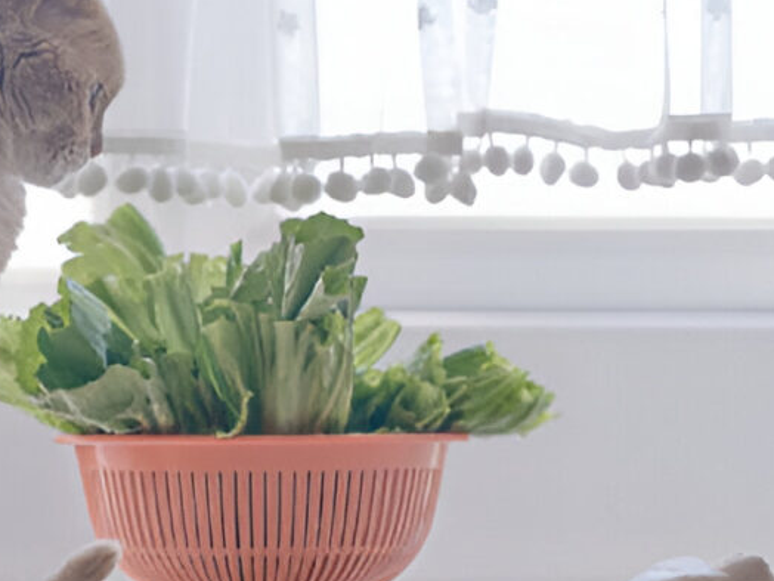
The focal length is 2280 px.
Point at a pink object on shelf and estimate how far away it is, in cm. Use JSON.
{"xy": [263, 516], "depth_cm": 137.2}
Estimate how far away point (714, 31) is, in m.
1.56
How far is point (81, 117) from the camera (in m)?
1.23
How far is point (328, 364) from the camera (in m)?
1.36
